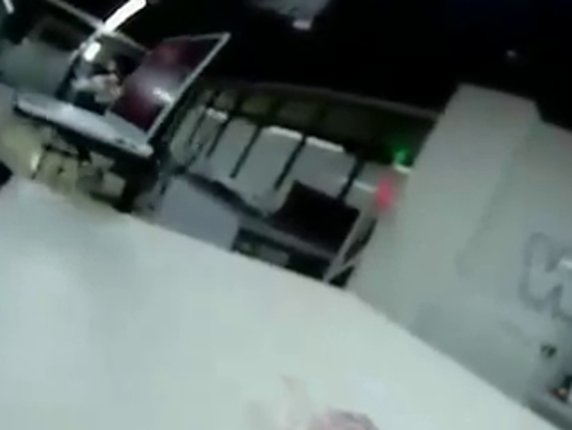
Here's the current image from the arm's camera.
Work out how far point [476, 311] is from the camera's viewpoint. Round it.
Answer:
2.4 metres
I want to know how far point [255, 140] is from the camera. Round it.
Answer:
5.1 metres
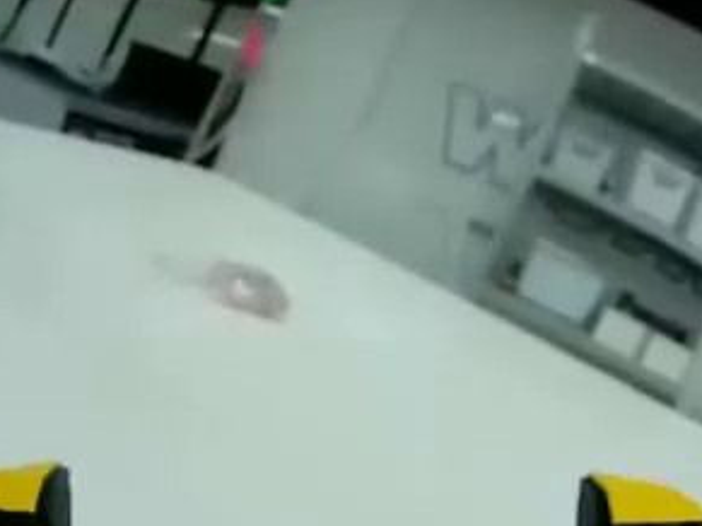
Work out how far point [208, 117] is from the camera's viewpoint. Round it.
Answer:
2.9 metres
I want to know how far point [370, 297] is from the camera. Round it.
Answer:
0.7 metres
